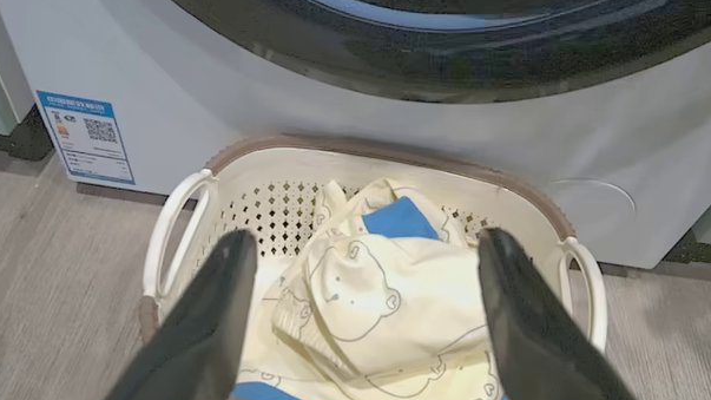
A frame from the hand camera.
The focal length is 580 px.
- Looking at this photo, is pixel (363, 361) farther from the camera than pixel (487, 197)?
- no
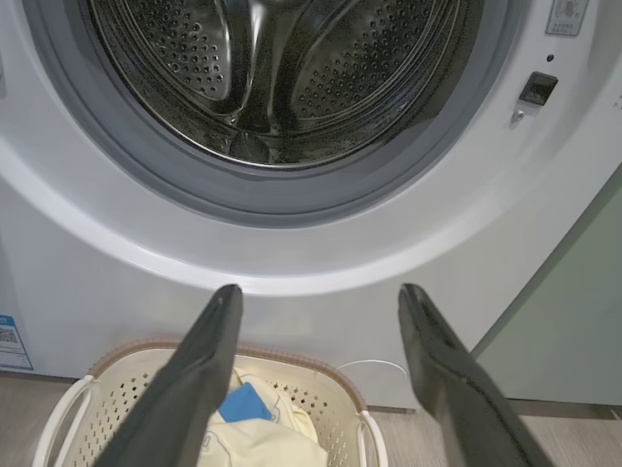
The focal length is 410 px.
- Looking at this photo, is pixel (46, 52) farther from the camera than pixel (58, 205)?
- no
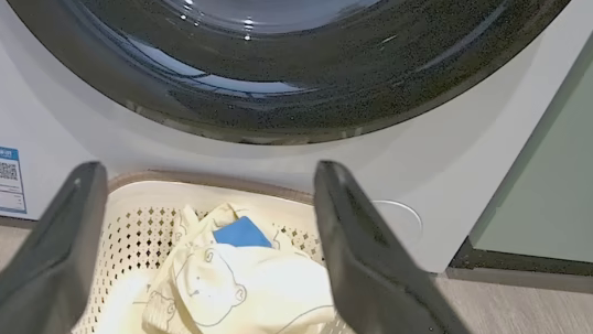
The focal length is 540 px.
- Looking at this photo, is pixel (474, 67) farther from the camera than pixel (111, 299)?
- no
